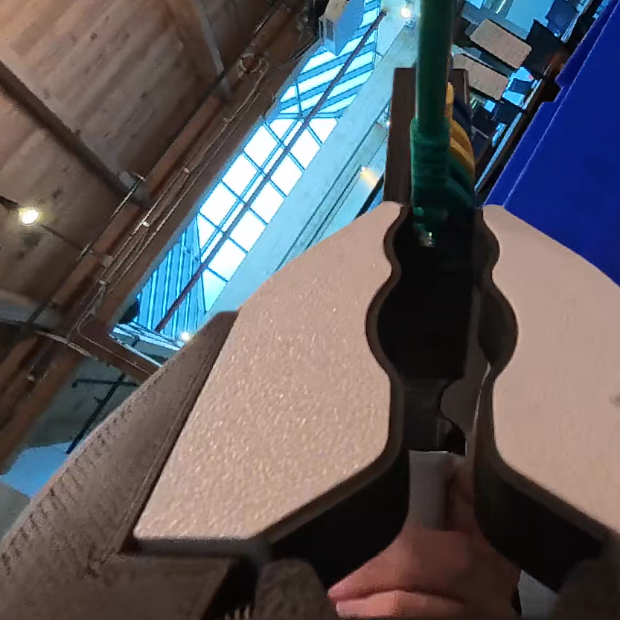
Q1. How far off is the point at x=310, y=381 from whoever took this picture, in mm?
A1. 86 mm or so.

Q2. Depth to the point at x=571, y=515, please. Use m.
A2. 0.064 m.

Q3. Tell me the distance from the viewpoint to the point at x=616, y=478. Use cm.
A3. Looks like 6.6 cm.

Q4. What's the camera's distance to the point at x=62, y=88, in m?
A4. Approximately 4.331 m.

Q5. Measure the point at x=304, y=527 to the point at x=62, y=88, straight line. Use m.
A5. approx 4.793 m

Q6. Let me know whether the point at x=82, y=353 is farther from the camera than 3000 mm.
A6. yes

